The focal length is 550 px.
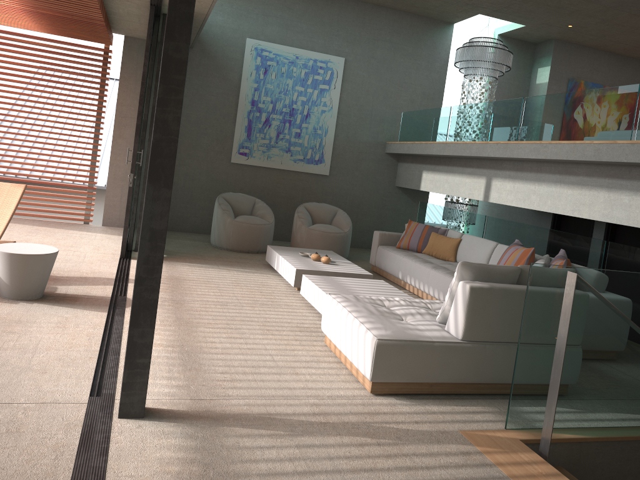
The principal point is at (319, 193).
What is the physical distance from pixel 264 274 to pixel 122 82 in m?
4.09

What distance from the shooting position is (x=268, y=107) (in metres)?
9.23

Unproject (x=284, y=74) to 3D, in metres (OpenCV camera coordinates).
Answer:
(-0.60, -1.99, 9.26)

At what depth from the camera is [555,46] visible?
10265mm

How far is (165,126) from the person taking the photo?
2.65 meters

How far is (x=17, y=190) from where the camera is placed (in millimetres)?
5240

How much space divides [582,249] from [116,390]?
211 inches

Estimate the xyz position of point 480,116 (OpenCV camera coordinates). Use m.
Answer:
(2.21, -1.06, 7.61)

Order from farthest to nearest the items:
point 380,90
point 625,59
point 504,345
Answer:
point 625,59, point 380,90, point 504,345

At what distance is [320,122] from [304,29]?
1.57 m

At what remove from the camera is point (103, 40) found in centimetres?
806

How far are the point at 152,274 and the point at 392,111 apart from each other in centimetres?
778

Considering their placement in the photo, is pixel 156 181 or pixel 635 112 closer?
pixel 156 181

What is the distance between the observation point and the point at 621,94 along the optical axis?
537 cm

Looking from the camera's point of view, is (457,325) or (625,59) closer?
(457,325)

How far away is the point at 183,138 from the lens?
29.2 feet

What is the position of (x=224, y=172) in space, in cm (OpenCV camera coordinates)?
(-158, -34, 914)

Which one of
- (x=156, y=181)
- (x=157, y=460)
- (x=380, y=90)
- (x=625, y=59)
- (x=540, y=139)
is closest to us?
(x=157, y=460)

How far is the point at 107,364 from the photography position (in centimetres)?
333

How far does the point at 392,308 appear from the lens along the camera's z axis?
13.5ft

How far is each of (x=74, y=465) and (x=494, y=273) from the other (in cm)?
268

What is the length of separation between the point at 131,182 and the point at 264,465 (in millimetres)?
4515

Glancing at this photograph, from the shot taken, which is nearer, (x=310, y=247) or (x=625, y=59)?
(x=310, y=247)
